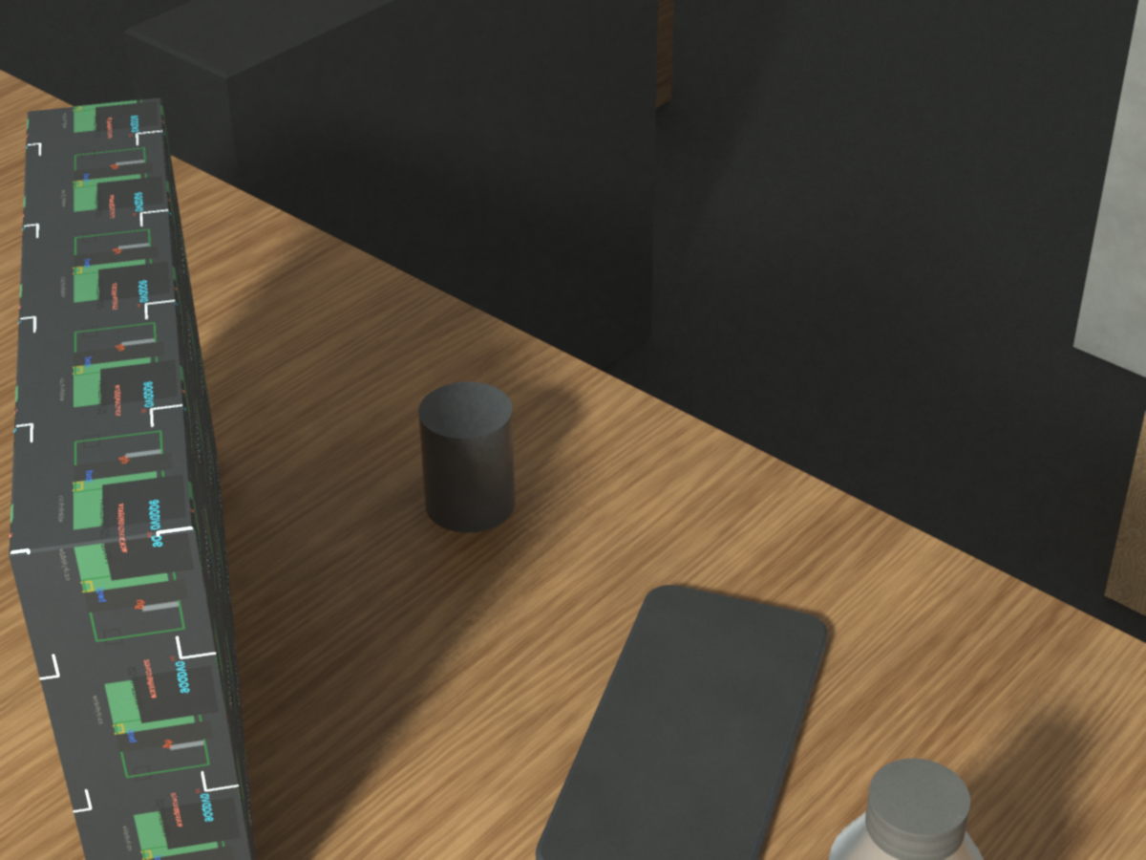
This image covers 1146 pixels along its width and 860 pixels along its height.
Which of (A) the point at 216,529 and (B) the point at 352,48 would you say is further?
(B) the point at 352,48

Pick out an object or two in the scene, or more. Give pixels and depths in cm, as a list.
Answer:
- cylinder (467, 456): 80.8 cm

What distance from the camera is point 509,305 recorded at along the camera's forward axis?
2284 mm

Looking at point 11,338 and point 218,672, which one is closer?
point 218,672

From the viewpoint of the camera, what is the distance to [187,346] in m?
0.688

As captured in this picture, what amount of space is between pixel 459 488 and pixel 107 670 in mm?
261

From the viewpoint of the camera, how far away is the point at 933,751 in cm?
73.1

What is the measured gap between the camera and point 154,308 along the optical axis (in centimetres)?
64.5

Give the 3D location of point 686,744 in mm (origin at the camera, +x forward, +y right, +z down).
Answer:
(724, 43, 120)

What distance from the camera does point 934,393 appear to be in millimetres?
2464

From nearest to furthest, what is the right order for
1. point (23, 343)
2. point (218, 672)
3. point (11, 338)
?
1. point (218, 672)
2. point (23, 343)
3. point (11, 338)

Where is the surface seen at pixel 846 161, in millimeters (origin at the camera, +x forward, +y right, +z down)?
(2935, 422, -413)

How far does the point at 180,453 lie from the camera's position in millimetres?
582

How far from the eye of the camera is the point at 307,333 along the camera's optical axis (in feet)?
3.136

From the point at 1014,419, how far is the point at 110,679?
1.969 metres

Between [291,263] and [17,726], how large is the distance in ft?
1.113

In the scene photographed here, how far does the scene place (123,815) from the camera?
0.620 meters

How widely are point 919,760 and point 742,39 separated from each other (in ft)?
9.189
